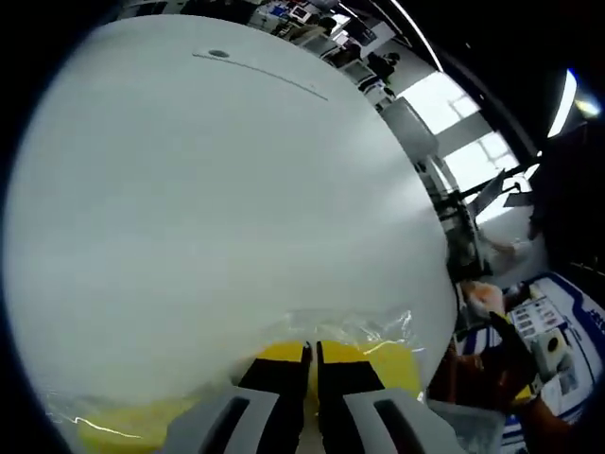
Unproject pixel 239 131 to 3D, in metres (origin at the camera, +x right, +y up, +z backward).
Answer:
(-0.070, 0.110, -0.159)

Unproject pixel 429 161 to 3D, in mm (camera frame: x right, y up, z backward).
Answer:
(1165, 861, -1619)

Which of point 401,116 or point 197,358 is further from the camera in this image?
point 401,116

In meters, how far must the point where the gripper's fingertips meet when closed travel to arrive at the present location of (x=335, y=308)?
0.040

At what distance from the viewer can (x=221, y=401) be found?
0.048 m

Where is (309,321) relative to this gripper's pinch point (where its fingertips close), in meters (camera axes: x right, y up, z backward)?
(0.000, -0.003, -0.015)

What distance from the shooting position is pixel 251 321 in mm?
113

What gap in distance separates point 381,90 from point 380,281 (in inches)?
163.01

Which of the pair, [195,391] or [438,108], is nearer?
[195,391]

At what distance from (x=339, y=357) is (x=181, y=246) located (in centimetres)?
10.6

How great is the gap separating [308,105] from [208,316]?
332mm

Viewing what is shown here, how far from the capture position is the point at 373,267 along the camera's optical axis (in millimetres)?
215

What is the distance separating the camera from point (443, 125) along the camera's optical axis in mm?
3251

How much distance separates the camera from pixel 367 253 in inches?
8.54

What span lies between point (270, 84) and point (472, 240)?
754 millimetres

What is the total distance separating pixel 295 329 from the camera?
129 mm

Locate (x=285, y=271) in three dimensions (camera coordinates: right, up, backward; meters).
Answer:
(-0.019, -0.018, -0.142)

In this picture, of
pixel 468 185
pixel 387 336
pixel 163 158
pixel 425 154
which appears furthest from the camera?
pixel 468 185

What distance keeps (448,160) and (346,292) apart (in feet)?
15.848

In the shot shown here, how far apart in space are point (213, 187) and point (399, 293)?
23.5 centimetres

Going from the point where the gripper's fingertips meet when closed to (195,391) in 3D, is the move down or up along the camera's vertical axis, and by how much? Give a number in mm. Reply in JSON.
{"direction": "down", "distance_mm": 28}

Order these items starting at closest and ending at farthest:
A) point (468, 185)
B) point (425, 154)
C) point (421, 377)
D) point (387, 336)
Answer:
point (387, 336) < point (421, 377) < point (425, 154) < point (468, 185)

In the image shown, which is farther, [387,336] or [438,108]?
[438,108]

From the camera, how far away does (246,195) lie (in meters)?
0.142

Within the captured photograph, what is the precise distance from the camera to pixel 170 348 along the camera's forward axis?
7.6 cm

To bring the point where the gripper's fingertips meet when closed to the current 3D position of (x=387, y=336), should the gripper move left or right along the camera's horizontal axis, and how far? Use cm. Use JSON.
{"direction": "right", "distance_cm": 8.3}

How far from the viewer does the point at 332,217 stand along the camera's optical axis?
198 mm
